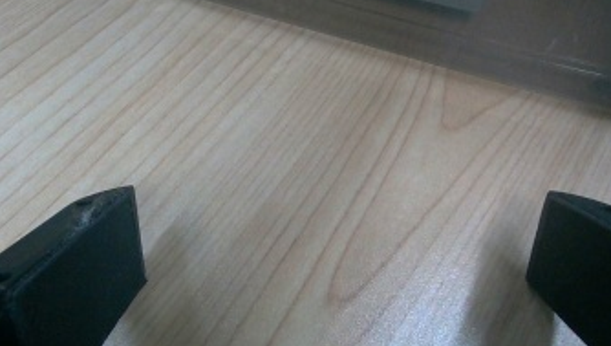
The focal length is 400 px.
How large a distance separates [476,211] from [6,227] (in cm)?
12.1

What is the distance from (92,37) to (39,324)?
0.339 ft

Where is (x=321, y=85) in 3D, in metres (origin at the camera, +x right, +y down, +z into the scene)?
(0.005, -0.027, 0.122)

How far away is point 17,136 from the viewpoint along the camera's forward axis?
111mm

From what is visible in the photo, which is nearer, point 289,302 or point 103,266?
point 103,266

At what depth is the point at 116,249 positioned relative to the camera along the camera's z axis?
0.074 meters

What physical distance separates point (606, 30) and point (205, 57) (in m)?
0.133

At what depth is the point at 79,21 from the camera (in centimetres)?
13.3

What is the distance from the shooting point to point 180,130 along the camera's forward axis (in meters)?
0.113

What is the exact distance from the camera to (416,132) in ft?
0.378

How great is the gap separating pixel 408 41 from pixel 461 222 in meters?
0.063

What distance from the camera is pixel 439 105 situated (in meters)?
0.120

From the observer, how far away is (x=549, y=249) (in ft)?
0.263

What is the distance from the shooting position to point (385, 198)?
0.105m

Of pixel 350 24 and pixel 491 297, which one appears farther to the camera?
pixel 350 24

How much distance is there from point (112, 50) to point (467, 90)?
0.367 feet

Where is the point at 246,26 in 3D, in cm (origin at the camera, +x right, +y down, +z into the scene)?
(-2.0, -4.8, 13.3)

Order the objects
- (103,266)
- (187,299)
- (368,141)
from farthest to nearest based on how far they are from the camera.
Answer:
(368,141), (187,299), (103,266)

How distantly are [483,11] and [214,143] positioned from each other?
0.335 feet

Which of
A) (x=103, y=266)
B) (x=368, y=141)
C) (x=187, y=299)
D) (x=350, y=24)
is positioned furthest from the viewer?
(x=350, y=24)

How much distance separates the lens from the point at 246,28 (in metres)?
0.132

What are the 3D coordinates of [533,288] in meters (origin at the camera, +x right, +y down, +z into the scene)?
(0.055, 0.028, 0.094)
